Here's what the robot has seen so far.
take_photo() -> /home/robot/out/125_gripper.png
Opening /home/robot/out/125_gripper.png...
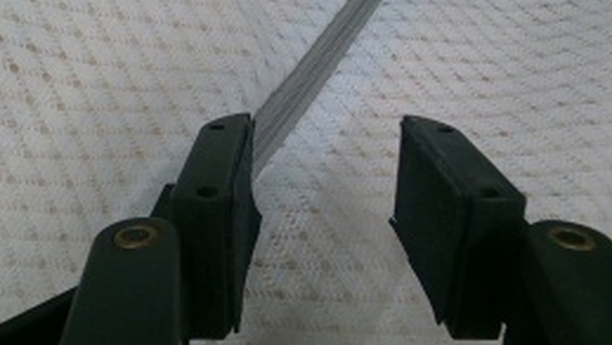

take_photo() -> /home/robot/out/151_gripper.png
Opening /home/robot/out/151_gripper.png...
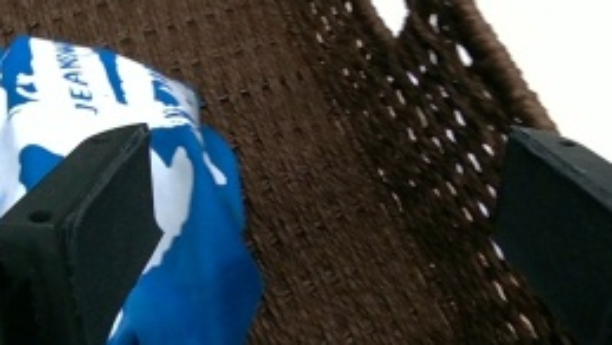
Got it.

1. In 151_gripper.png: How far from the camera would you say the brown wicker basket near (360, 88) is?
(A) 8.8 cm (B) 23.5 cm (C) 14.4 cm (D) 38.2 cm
(B) 23.5 cm
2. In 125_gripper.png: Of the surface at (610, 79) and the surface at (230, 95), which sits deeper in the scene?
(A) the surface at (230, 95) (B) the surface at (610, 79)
(B) the surface at (610, 79)
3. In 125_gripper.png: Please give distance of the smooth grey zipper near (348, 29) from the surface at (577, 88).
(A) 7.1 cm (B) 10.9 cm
(A) 7.1 cm
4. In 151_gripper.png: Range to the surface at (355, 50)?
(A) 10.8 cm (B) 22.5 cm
(B) 22.5 cm
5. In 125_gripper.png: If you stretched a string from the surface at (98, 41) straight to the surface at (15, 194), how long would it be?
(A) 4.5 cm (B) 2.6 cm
(A) 4.5 cm
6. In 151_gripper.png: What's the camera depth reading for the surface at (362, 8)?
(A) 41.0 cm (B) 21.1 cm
(B) 21.1 cm
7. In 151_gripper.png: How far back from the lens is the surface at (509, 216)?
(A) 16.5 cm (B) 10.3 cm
(B) 10.3 cm
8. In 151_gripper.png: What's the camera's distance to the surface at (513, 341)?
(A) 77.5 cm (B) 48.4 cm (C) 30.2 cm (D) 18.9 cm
(D) 18.9 cm
